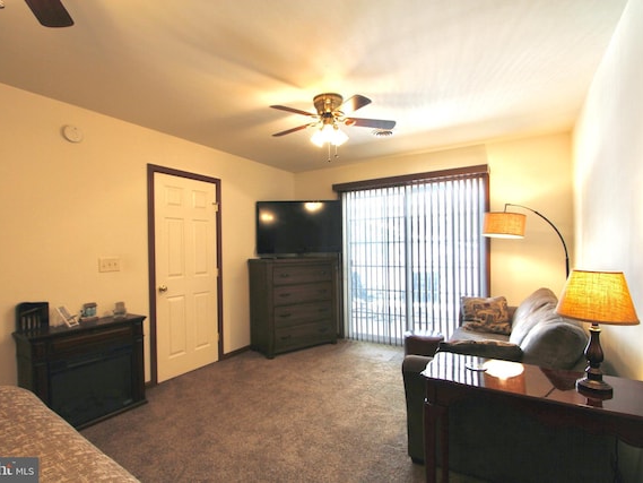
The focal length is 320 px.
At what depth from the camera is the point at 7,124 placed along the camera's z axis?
2315 mm

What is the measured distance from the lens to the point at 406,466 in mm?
1937

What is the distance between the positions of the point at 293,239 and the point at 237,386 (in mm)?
2008

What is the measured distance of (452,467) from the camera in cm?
182

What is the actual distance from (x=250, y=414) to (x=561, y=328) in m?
2.26

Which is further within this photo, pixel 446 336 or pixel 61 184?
pixel 446 336

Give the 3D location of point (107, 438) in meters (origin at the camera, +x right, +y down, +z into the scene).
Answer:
(-1.53, 1.41, 2.29)

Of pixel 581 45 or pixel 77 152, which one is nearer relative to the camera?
pixel 581 45

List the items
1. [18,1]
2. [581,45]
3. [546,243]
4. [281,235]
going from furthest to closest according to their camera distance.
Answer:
[281,235] > [546,243] > [581,45] > [18,1]

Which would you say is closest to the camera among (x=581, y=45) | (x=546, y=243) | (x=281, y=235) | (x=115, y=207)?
(x=581, y=45)

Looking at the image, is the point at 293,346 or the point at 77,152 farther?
the point at 293,346

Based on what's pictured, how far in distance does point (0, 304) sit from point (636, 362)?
12.8 ft

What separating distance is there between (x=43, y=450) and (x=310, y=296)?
329cm

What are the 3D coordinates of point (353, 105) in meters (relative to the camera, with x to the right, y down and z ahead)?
(0.21, -0.92, 2.16)

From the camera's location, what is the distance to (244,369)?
357 cm

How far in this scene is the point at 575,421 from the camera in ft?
4.17

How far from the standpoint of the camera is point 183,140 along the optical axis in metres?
3.52

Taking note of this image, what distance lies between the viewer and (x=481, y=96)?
8.43ft

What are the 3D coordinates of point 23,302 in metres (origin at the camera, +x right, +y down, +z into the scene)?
(-2.20, 0.45, 2.35)

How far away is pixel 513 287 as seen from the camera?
3621 mm

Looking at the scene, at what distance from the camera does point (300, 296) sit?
4.15 meters

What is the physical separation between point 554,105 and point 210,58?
2800mm

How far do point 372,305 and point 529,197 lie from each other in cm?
233
